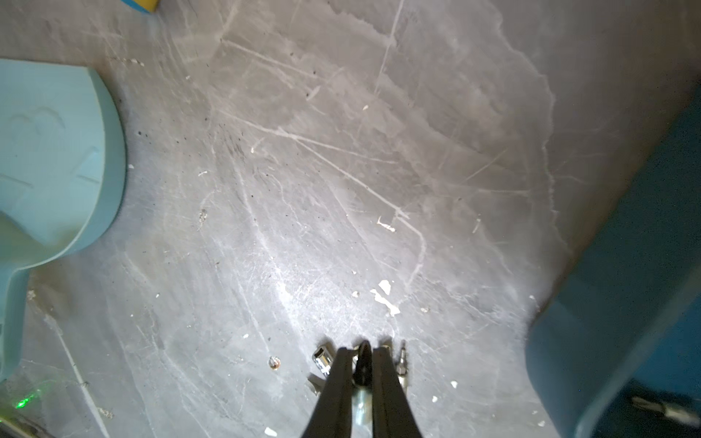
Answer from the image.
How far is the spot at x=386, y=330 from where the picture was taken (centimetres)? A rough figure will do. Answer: About 18 centimetres.
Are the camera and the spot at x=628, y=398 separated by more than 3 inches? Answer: Yes.
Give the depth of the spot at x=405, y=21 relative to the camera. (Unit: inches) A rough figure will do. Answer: About 6 inches.
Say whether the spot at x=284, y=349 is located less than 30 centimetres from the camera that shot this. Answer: Yes.
